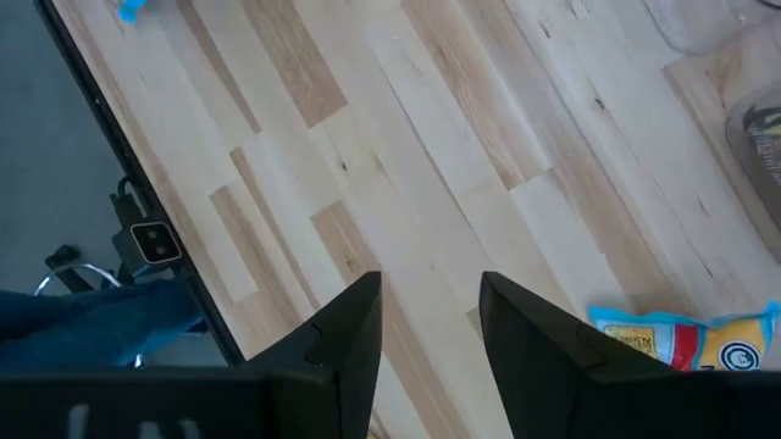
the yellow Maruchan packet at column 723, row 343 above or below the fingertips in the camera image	Below
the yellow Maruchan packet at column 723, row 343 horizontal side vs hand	Right
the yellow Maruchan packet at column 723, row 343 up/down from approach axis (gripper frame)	12 centimeters down
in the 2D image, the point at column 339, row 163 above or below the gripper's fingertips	Above
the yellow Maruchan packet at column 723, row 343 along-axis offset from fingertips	13 centimeters
